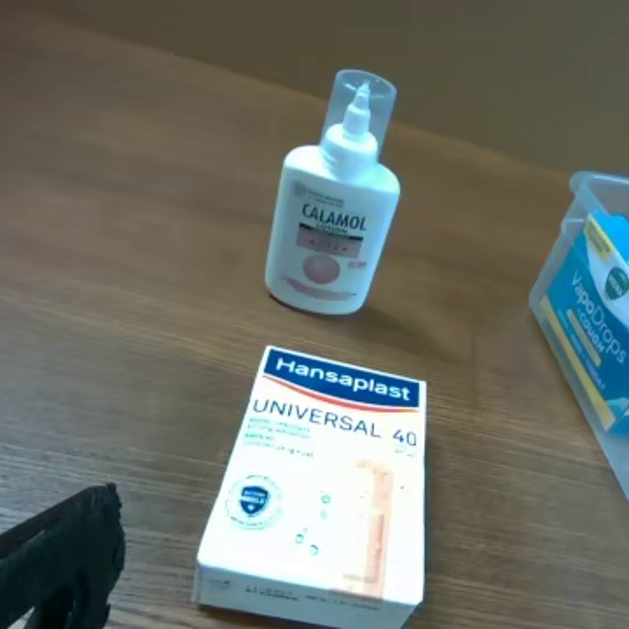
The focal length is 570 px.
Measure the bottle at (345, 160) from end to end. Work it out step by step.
Actual size ~ 13.7 cm
Endpoints: (315, 312), (363, 72)
Apparent size = sqrt((363 - 315)**2 + (312 - 72)**2) = 245 px
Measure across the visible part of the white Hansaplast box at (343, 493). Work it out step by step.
Actual size ~ 7.9 cm
Endpoints: (226, 473), (424, 508)
Apparent size = sqrt((424 - 226)**2 + (508 - 473)**2) = 201 px
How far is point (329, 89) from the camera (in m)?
0.581
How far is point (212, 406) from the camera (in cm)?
28.1
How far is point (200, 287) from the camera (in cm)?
33.9
